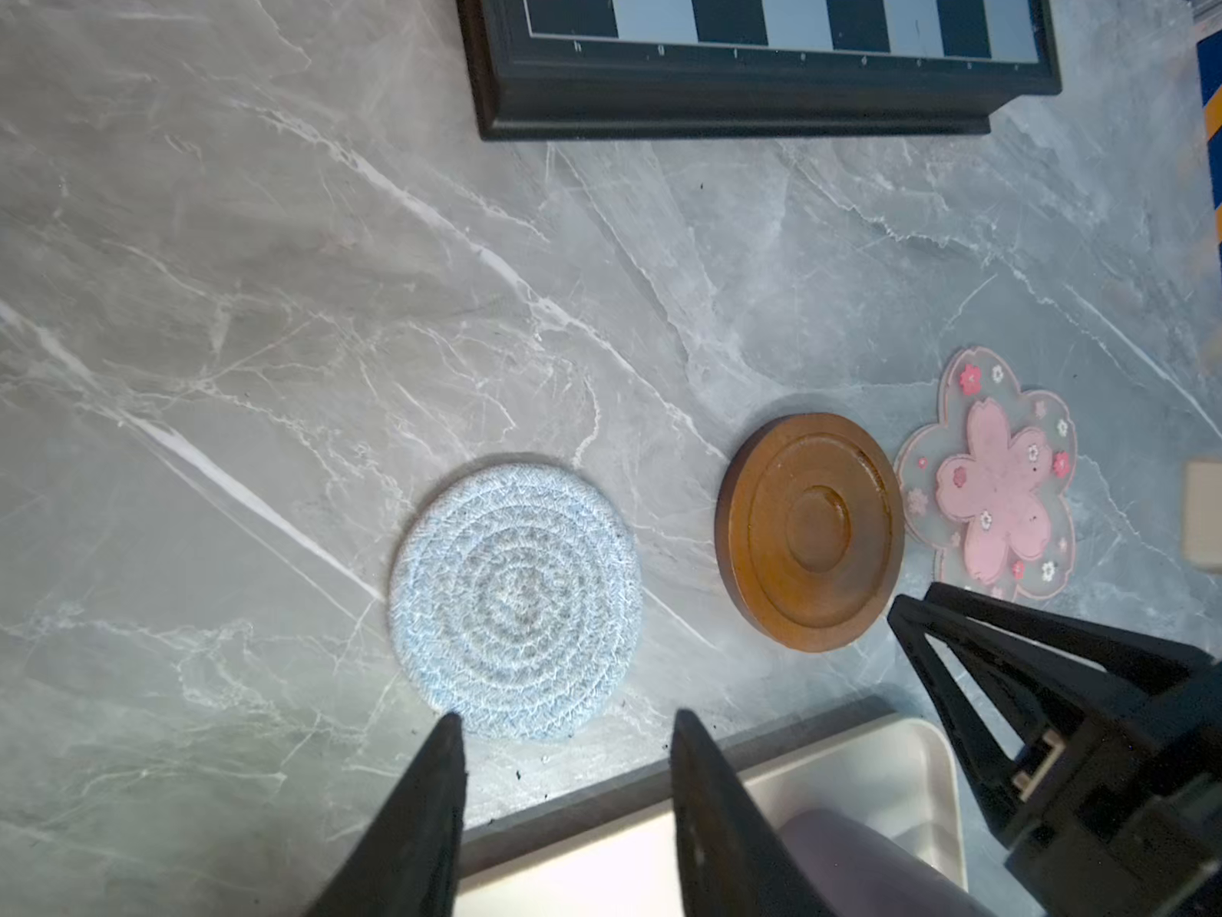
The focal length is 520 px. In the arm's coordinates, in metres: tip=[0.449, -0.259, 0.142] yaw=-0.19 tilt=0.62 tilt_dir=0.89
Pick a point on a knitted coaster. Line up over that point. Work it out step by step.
Knitted coaster: pixel (516, 603)
Going straight down, the gripper lands at: (469, 607)
Error right in the image ≈ 0.019 m
Error up in the image ≈ 0.000 m
Image right, in the arm's axes = (cos(yaw), sin(yaw)) = (cos(-0.19), sin(-0.19)) = (0.982, -0.189)
Image up, in the arm's axes = (-sin(yaw), cos(yaw)) = (0.189, 0.982)
Move = error right × image right + error up × image up = 0.019 × (0.982, -0.189) + 0.000 × (0.189, 0.982) = (0.019, -0.004) m
Goal = tip + move = (0.449, -0.259) + (0.019, -0.004) = (0.468, -0.263) m
Distance to move = √(0.019² + (-0.004)²) = 0.019 m
Lined up before the move (within 0.02 m)? 0.019 < 0.02, so yes
